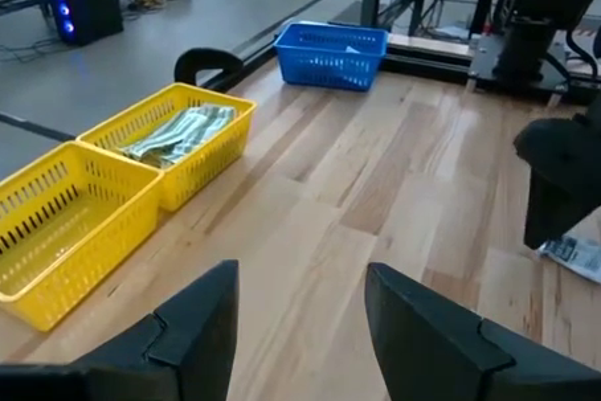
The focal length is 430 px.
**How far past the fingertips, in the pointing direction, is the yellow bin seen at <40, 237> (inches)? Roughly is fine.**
10 in

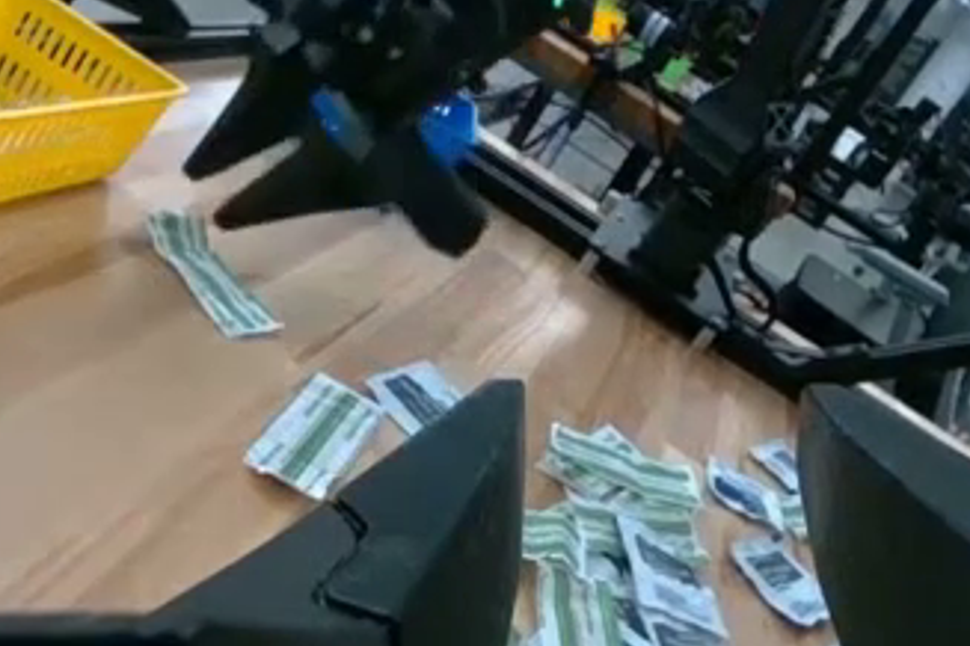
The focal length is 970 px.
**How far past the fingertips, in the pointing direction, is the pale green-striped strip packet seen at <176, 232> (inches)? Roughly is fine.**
14 in

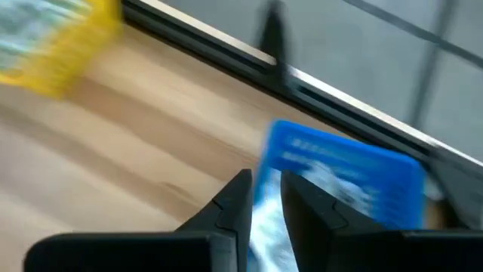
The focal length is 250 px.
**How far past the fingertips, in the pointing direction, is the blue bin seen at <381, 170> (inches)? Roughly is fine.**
3 in

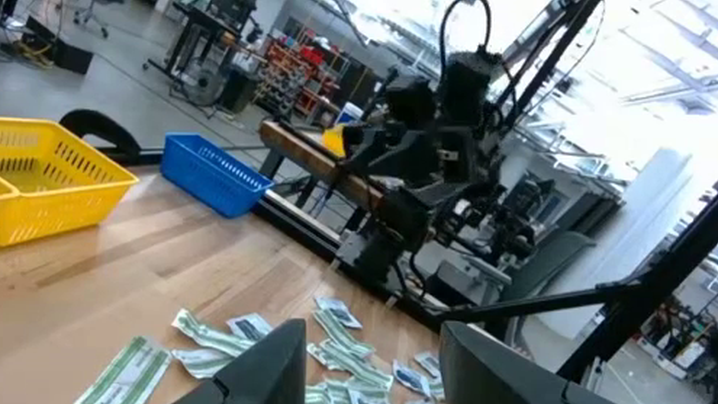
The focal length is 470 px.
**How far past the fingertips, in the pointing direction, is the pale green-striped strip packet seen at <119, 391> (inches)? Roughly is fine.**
6 in

